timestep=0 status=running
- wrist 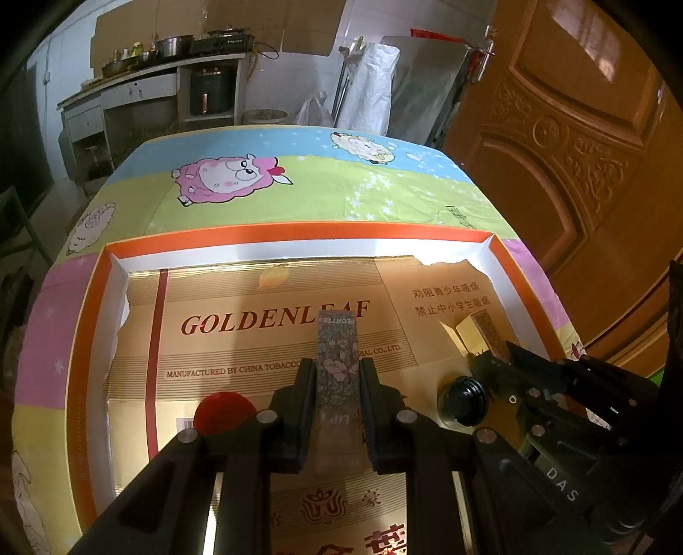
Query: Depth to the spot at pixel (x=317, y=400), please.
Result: ~10.5 centimeters
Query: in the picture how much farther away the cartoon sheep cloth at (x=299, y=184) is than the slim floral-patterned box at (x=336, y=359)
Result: ~11.9 centimeters
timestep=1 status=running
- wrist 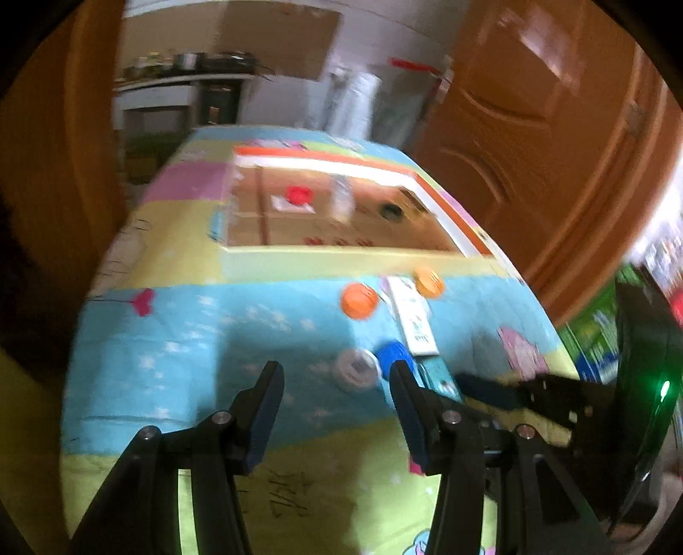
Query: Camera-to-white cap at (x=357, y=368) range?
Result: ~16.1 centimeters
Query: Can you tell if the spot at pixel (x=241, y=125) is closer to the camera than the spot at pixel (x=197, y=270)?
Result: No
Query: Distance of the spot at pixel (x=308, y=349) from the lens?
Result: ~17.2 centimeters
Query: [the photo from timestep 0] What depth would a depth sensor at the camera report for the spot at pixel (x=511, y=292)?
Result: ~18.4 centimeters
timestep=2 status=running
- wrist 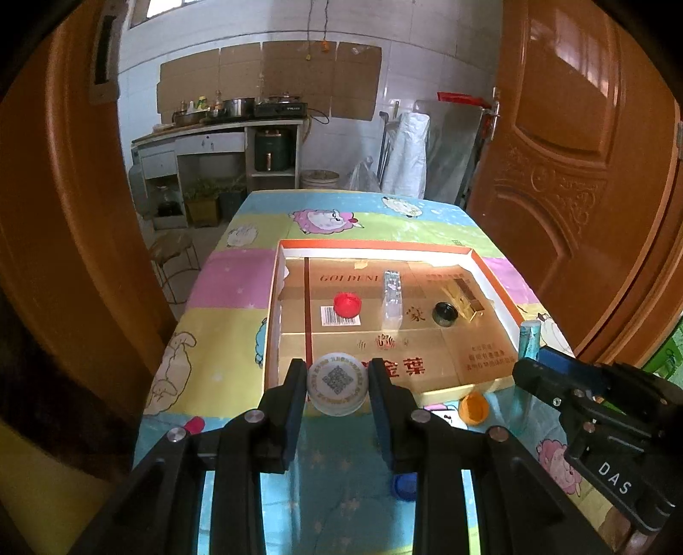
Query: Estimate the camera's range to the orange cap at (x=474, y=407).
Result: ~20.6 centimeters
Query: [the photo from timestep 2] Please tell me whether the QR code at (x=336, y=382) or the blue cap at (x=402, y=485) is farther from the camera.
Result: The blue cap
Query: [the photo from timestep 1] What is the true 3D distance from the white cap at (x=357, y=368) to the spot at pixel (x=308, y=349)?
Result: ~3.5 centimeters
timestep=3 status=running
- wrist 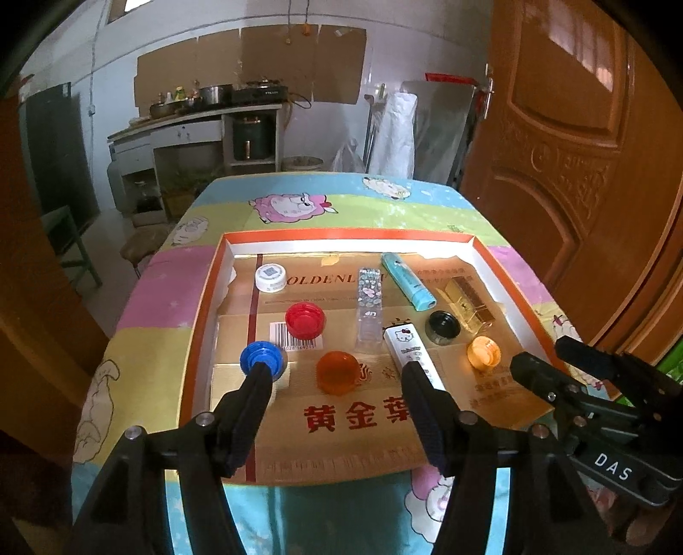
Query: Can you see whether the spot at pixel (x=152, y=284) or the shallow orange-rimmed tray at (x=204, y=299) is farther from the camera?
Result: The spot at pixel (x=152, y=284)
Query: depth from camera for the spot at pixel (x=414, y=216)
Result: ~38.2 centimeters
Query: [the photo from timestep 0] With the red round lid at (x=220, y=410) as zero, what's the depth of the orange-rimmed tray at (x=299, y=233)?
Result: ~5.7 centimeters
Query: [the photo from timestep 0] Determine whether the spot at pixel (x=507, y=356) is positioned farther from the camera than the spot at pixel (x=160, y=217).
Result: No
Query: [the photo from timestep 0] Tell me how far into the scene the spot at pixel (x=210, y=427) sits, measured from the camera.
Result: ~9.3 centimeters
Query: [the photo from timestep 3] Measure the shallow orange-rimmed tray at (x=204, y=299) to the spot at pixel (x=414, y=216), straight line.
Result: ~32.1 centimeters
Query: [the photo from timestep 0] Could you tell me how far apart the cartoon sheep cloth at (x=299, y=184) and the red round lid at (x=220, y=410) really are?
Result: ~21.1 centimeters
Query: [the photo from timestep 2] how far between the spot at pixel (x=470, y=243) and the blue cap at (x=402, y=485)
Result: ~44.8 centimeters
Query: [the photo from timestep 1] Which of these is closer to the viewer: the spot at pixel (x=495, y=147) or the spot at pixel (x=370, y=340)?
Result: The spot at pixel (x=370, y=340)
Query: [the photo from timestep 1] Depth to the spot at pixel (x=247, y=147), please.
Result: ~30.1 centimeters
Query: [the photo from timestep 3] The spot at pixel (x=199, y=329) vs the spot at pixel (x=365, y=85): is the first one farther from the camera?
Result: No
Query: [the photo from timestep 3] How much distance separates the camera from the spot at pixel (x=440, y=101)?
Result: ~109.6 centimeters
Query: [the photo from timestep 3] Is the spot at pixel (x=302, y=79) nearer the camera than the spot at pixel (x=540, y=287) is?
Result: No
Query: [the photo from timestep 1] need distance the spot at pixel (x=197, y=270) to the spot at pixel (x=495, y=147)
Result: ~86.2 centimeters
